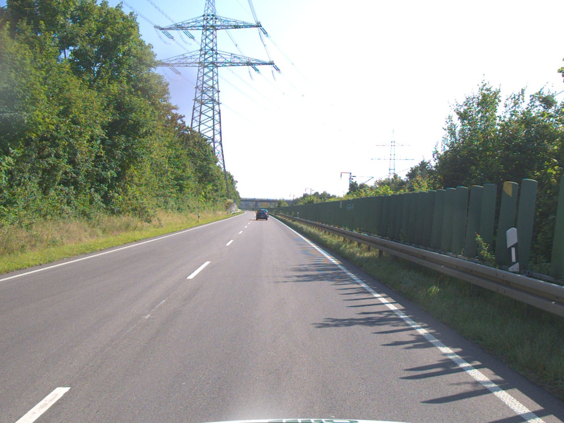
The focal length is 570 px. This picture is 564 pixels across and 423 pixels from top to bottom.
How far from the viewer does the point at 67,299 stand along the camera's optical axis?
947 centimetres

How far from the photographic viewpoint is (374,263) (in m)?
14.9

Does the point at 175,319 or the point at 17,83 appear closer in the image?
the point at 175,319

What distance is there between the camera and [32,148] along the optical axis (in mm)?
22605

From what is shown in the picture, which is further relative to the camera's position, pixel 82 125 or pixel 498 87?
pixel 82 125

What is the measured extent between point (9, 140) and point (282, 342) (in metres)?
19.2

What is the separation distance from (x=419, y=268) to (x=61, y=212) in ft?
61.8

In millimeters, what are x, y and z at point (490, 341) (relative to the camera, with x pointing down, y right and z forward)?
(1456, 2464, 6723)

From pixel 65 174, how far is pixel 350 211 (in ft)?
51.2

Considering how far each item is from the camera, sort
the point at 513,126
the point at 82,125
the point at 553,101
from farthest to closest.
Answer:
the point at 82,125, the point at 513,126, the point at 553,101

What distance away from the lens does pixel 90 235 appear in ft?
86.7

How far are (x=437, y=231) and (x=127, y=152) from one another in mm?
26092

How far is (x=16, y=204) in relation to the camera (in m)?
21.8

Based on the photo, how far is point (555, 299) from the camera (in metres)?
6.36

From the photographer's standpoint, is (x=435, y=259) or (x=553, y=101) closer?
(x=435, y=259)

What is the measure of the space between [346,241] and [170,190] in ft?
115

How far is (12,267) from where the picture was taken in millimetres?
13685

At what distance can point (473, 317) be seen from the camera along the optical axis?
7734 mm

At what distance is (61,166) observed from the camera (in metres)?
25.8

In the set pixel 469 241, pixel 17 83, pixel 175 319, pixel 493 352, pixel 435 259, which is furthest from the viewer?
pixel 17 83

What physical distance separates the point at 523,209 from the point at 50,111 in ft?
62.7

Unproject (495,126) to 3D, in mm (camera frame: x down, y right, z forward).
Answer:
(-2311, 6041, 16117)

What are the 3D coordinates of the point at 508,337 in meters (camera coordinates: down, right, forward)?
(1.36, 2.58, 6.48)
